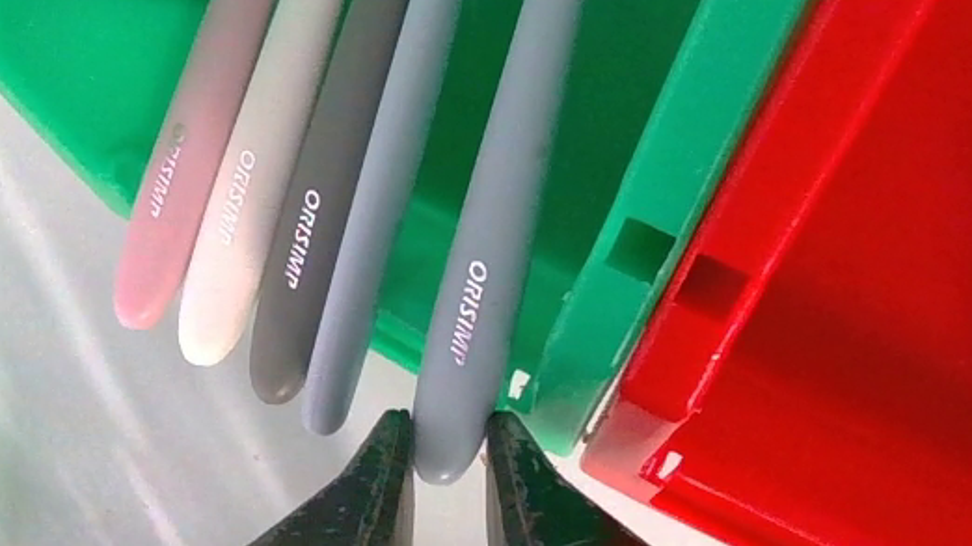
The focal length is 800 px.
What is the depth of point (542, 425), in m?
0.13
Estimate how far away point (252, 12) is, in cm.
14.6
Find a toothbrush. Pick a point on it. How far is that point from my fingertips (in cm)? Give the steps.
Where the fingertips would meet: pixel (450, 426), depth ≈ 14.9 cm
Toothbrush: pixel (280, 97), depth ≈ 14.4 cm
Ahead = object depth − fingertip depth = 14.4 − 14.9 = -0.5 cm
Right of the fingertips ≈ -3.1 cm
Down from the fingertips ≈ -5.9 cm
Total distance = √(ahead² + right² + down²) = √((-0.5)² + (-3.1)² + (-5.9)²) = 6.7 cm
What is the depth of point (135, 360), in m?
0.23
